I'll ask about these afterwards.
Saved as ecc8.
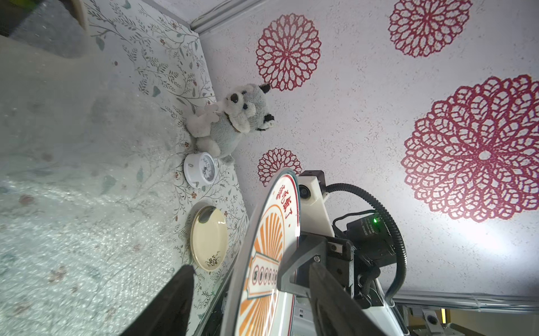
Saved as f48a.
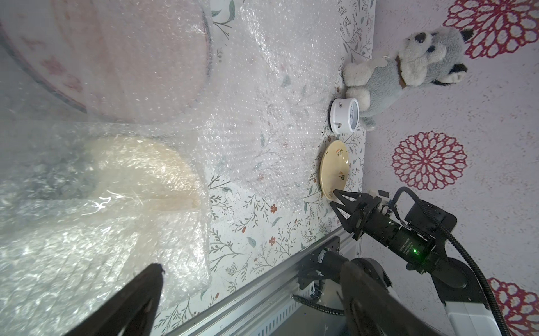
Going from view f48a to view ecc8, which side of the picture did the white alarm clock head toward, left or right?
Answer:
Left
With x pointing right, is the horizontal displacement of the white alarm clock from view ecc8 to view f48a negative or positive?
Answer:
Positive
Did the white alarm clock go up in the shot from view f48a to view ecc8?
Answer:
No
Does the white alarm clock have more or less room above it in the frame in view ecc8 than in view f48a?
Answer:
More
